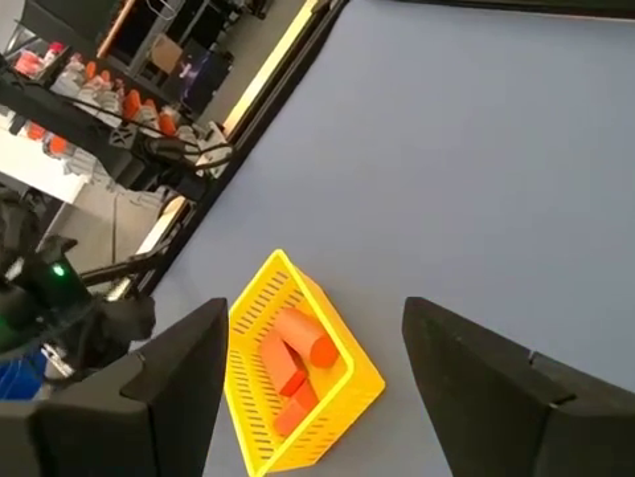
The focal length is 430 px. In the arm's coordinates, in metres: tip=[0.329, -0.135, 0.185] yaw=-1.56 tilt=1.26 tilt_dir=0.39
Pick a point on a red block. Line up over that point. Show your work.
Red block: at (286, 371)
Going straight down, the gripper lands at: (597, 454)
Gap right in the picture ≈ -0.188 m
Gap up in the picture ≈ 0.099 m
Picture right, in the arm's axes = (cos(yaw), sin(yaw)) = (cos(-1.56), sin(-1.56)) = (0.011, -1.000)
Picture up, in the arm's axes = (-sin(yaw), cos(yaw)) = (1.000, 0.011)
Move = gap right × picture right + gap up × picture up = -0.188 × (0.011, -1.000) + 0.099 × (1.000, 0.011) = (0.097, 0.189) m
Goal = tip + move = (0.329, -0.135) + (0.097, 0.189) = (0.426, 0.054) m
Distance to move = √(0.097² + 0.189²) = 0.212 m
Lined up to begin with (within 0.02 m)? 0.212 ≥ 0.02, so no
